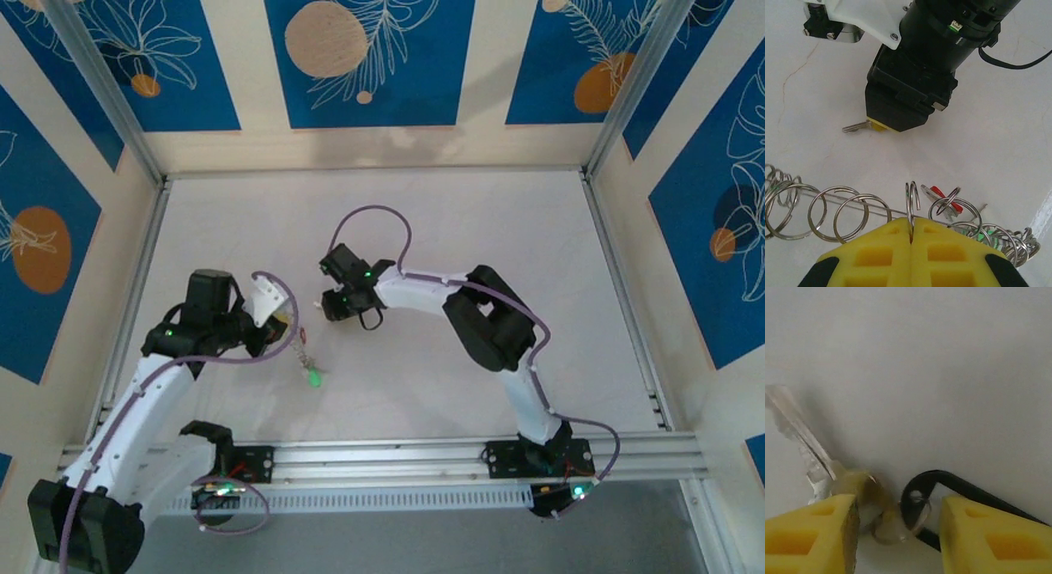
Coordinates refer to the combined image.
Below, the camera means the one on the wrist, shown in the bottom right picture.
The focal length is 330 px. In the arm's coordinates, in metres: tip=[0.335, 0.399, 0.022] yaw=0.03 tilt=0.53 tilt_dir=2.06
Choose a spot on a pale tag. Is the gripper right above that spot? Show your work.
Pale tag: at (877, 506)
Where the gripper would land: (902, 507)
Gap right in the image ≈ -0.008 m
Gap up in the image ≈ 0.000 m
Image right, in the arm's axes = (cos(yaw), sin(yaw)) = (cos(0.03), sin(0.03)) = (1.000, 0.030)
Image up, in the arm's axes = (-sin(yaw), cos(yaw)) = (-0.030, 1.000)
Move = gap right × image right + gap up × image up = -0.008 × (1.000, 0.030) + 0.000 × (-0.030, 1.000) = (-0.008, 0.000) m
Goal = tip + move = (0.335, 0.399) + (-0.008, 0.000) = (0.327, 0.399) m
Distance to move = √((-0.008)² + 0.000²) = 0.008 m
Lined up (within 0.02 m)? 0.008 < 0.02, so yes
